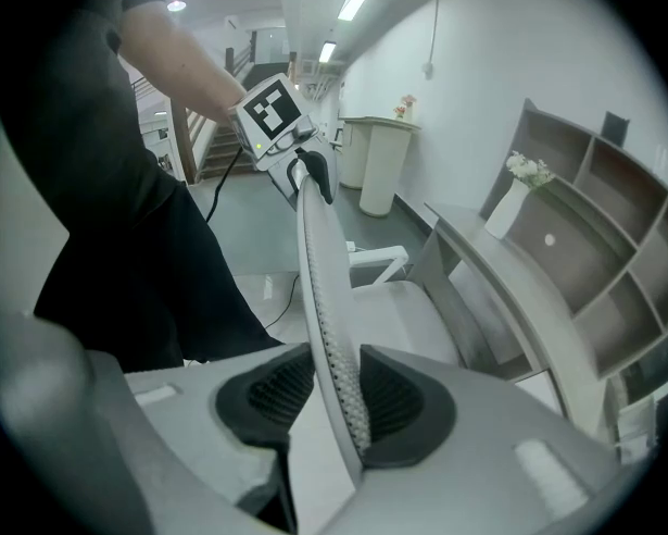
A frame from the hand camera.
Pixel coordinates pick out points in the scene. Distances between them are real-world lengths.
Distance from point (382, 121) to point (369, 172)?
40.8 cm.
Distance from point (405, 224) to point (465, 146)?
75.0 cm.
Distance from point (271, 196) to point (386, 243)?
122.5 cm.
